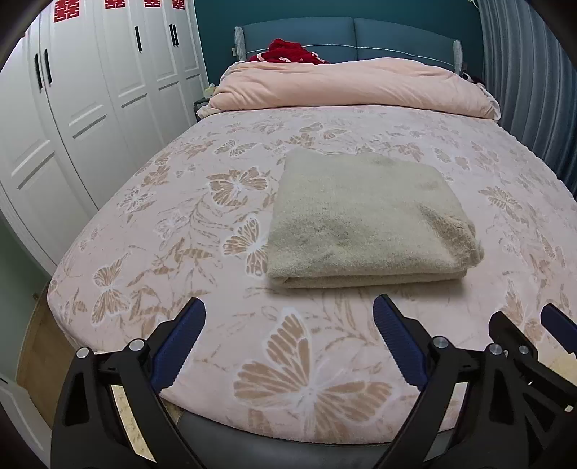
- distance camera to the red cloth at column 288, row 49: 40.2 inches
- camera-nearest of the beige knitted garment at column 367, row 219 and the bed at column 180, row 216: The beige knitted garment
- the rolled pink duvet at column 354, row 84 observed depth: 31.9 inches
- sensor-to-spot at column 308, row 259 distance: 8.8 inches
- farther item, the spot at column 261, row 162 vs the spot at column 109, row 277: The spot at column 261, row 162
- the spot at column 250, row 296 compared to the spot at column 426, row 115, nearer: The spot at column 250, row 296
